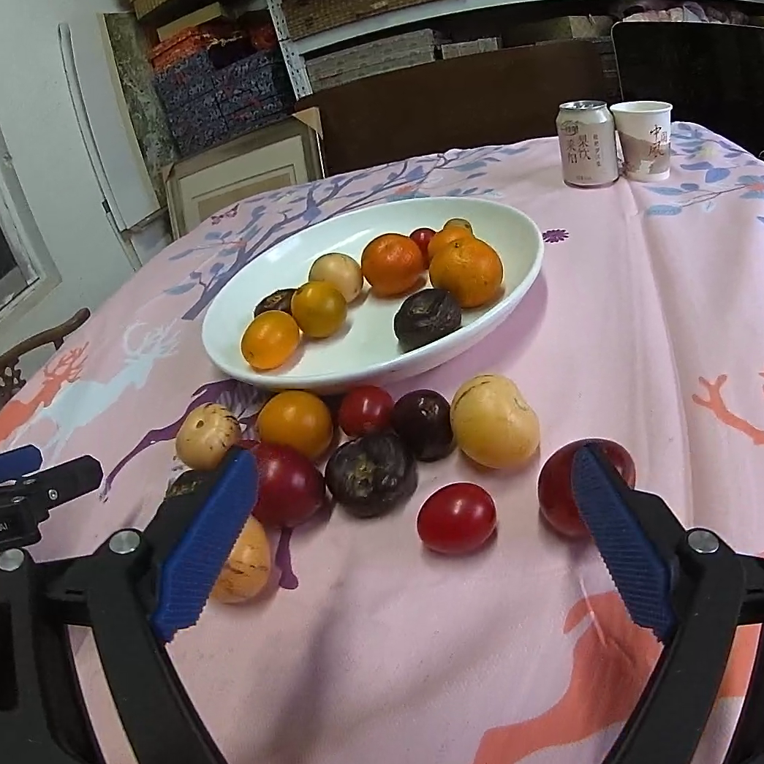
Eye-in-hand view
**i wonder if the tan fruit is wider than 1.6cm
Format: JSON**
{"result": true}

**Say how far the small red tomato at x=457, y=517 is from the paper cup at x=643, y=141. [cm] Format: JSON**
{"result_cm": 43.4}

**the paper cup vs the tan fruit, which is further away
Format: JSON**
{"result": "paper cup"}

**Need the farther of the drink can and the small red tomato from the camera. Format: JSON**
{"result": "drink can"}

